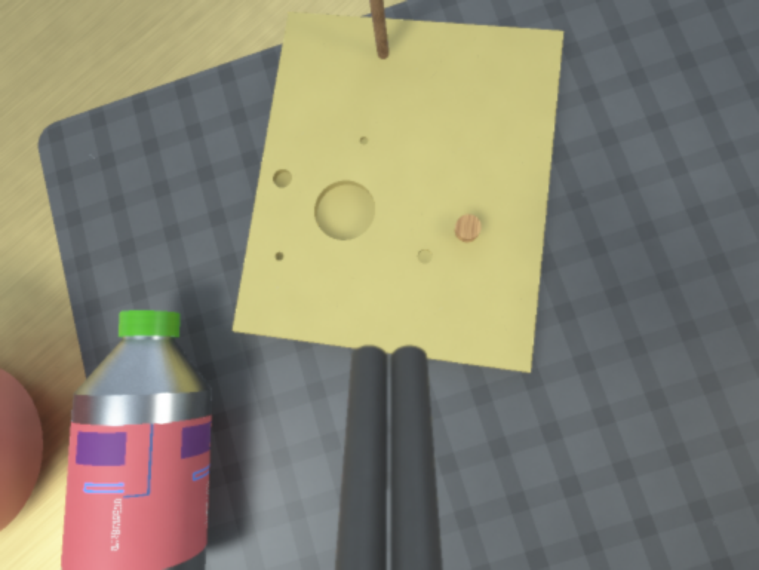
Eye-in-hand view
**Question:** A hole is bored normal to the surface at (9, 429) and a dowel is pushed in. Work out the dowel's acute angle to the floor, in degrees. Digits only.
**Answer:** 6

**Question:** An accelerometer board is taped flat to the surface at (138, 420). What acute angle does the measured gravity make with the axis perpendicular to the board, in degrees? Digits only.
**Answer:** 25

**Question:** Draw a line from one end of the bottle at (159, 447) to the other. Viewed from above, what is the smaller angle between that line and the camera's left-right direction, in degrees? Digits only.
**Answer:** 89

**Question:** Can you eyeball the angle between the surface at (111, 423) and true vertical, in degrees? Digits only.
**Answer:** 85

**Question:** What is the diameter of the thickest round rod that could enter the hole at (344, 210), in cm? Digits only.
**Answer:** 4

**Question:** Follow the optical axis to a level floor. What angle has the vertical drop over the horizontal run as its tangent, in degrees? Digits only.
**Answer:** 80

